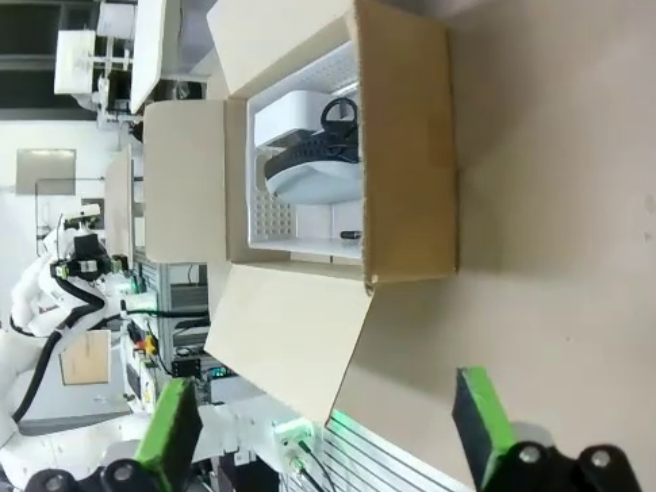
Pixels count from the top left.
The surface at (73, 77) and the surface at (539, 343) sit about 183.1 inches from each other.
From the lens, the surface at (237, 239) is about 27.7 inches away.
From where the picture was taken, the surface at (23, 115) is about 187.0 inches away.
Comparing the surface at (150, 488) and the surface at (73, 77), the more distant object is the surface at (73, 77).
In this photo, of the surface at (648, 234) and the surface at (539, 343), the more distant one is the surface at (539, 343).
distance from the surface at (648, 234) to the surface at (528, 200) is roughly 4.4 inches
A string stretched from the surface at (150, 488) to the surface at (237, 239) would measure 24.6 inches.
